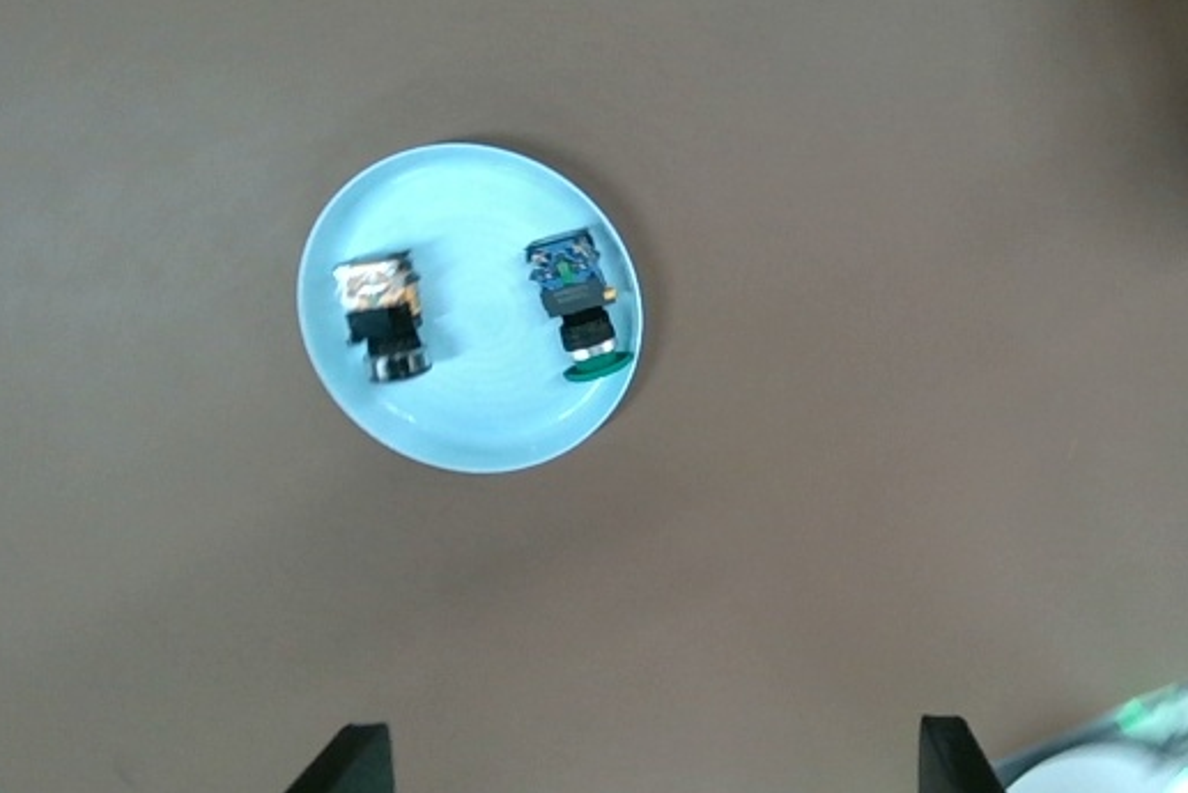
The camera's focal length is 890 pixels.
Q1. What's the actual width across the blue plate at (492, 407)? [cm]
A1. That'd be about 18.5 centimeters.

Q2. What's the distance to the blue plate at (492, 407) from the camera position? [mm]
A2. Close to 522 millimeters.

